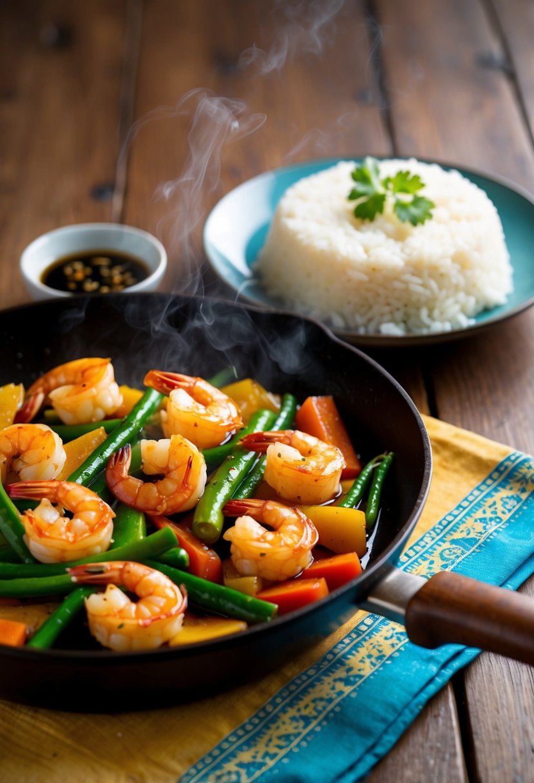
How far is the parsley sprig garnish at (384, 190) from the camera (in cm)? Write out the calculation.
Opposite edges: (348, 200), (431, 200)
True span: about 4.6 cm
Span in pixels = 431 - 348 = 83 px
Focal length: about 1890 px
Depth = focal length * true span / span in pixels = 1890 * 4.6 / 83 = 104.7 cm
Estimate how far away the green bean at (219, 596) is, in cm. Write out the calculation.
Opposite edges: (145, 563), (277, 612)
True span: about 5.8 cm
Span in pixels = sqrt((277 - 145)^2 + (612 - 563)^2) = 141 px
Depth = focal length * true span / span in pixels = 1890 * 5.8 / 141 = 77.7 cm
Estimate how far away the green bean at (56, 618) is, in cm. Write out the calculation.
Opposite edges: (85, 587), (36, 648)
True span: about 3.3 cm
Span in pixels = sqrt((85 - 36)^2 + (648 - 587)^2) = 78 px
Depth = focal length * true span / span in pixels = 1890 * 3.3 / 78 = 80.0 cm
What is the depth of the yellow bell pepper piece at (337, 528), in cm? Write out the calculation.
Opposite edges: (302, 511), (363, 512)
True span: about 2.7 cm
Span in pixels = sqrt((363 - 302)^2 + (512 - 511)^2) = 61 px
Depth = focal length * true span / span in pixels = 1890 * 2.7 / 61 = 83.7 cm
